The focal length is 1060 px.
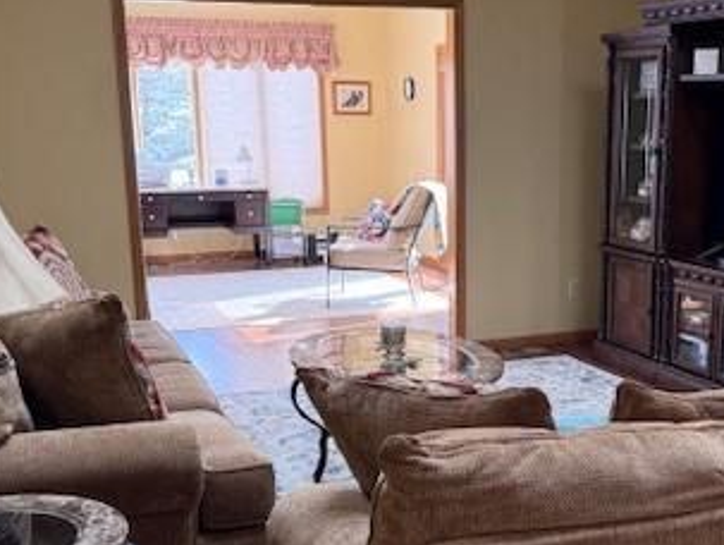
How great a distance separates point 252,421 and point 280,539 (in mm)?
2630

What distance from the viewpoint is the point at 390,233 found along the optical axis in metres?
8.24

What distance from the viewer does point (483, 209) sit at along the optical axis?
6089 millimetres

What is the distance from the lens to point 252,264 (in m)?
9.98

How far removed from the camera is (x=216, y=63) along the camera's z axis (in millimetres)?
9907

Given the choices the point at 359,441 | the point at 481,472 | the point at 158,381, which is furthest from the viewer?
the point at 158,381

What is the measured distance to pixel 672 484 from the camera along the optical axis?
5.75ft

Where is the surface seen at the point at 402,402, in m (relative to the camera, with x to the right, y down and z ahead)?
(0.08, 0.24, 1.96)

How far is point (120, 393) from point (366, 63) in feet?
26.2

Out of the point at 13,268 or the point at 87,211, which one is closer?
the point at 13,268

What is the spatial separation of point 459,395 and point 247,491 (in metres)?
0.96

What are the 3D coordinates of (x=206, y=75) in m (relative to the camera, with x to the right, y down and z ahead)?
(-1.44, -1.84, 10.20)

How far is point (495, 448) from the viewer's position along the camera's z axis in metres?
1.73

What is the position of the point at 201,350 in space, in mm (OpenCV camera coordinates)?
(-956, 473, 6425)

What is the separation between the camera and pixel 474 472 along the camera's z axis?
5.47 feet

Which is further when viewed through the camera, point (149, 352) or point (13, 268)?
point (149, 352)

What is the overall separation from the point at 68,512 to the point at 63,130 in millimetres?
3514

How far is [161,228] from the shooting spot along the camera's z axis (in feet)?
31.3

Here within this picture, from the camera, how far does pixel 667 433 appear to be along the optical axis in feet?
6.03

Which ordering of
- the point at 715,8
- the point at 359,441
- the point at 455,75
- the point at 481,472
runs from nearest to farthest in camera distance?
the point at 481,472
the point at 359,441
the point at 715,8
the point at 455,75

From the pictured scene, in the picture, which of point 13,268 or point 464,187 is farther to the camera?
point 464,187

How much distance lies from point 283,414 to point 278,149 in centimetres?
580

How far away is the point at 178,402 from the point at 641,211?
122 inches
